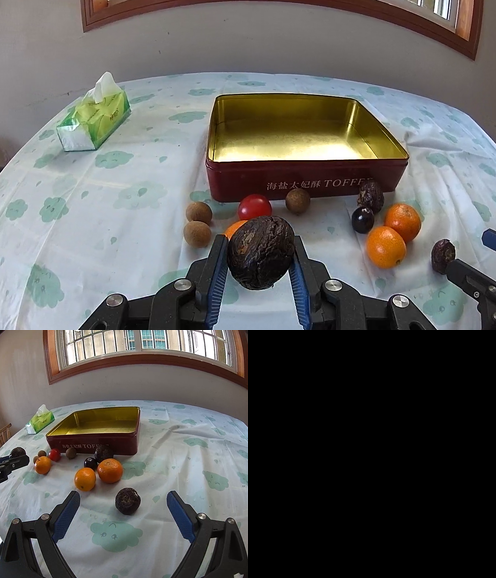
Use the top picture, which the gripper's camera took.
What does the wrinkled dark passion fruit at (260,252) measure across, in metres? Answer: 0.031 metres
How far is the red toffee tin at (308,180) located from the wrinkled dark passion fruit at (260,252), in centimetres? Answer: 14.7 centimetres
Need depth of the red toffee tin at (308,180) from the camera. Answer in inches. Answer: 9.1 inches
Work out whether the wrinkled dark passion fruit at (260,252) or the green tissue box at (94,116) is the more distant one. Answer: the green tissue box
